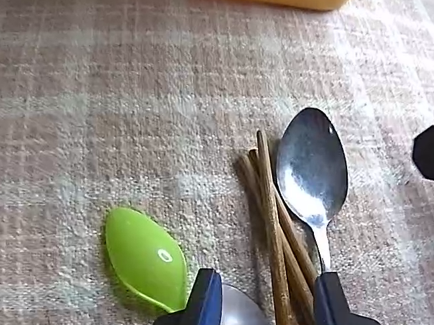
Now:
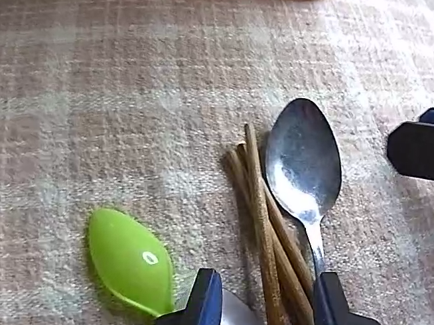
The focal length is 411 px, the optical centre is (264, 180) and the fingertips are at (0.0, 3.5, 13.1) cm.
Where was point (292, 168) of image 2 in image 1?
[302, 174]
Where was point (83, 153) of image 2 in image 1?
[101, 153]
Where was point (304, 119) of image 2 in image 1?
[313, 128]
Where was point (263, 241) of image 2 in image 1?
[273, 242]
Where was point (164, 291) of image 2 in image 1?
[178, 289]
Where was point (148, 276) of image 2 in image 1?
[164, 274]
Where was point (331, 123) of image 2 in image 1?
[338, 132]
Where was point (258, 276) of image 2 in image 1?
[268, 276]
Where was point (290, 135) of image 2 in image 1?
[300, 142]
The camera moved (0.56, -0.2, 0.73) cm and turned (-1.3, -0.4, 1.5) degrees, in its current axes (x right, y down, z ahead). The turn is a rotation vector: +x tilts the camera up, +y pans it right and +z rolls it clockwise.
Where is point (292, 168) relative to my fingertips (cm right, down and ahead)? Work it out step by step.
In image 1: (302, 174)
Lens distortion: too large to triangulate
Depth ~ 16.8 cm
Right of the camera = (x - centre x) * depth / focal length = (292 - 264) * 16.8 / 411 = 1.1 cm
Down from the camera = (y - centre y) * depth / focal length = (168 - 180) * 16.8 / 411 = -0.5 cm
Offset = (right, down, depth) - fingertips = (1.1, -0.5, 16.8) - (0.0, 3.5, 13.1) = (1.1, -4.0, 3.7) cm
Between the fingers? no
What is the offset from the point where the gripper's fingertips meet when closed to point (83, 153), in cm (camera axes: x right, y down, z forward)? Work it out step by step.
In image 1: (101, 153)
Lens distortion: too large to triangulate
Depth ~ 14.8 cm
Right of the camera ~ -7.0 cm
Down from the camera ~ -1.0 cm
Offset = (right, down, depth) - fingertips = (-7.0, -1.0, 14.8) - (0.0, 3.5, 13.1) = (-7.0, -4.5, 1.7) cm
Between the fingers? no
